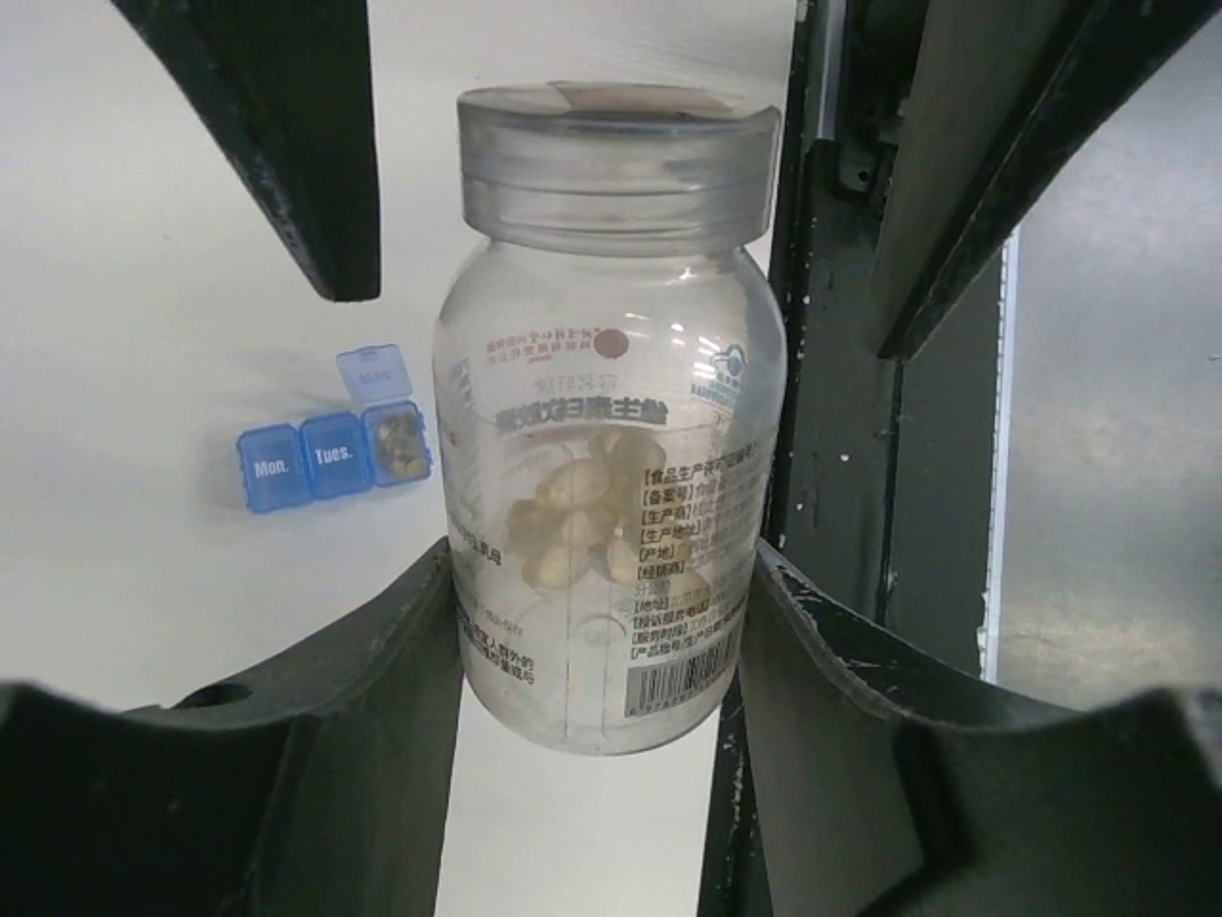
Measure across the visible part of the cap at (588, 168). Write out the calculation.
Physical size ≈ 3.8 cm
Opposite edges: (463, 165), (772, 174)
Size in pixels = √((772 - 463)² + (174 - 165)²) = 309 px
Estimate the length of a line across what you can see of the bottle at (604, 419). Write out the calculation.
Physical size ≈ 5.0 cm
Opposite edges: (438, 419), (778, 419)
Size in pixels = 778 - 438 = 340 px
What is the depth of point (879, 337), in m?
0.108
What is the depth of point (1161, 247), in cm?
45.4
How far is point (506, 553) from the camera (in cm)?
10.8
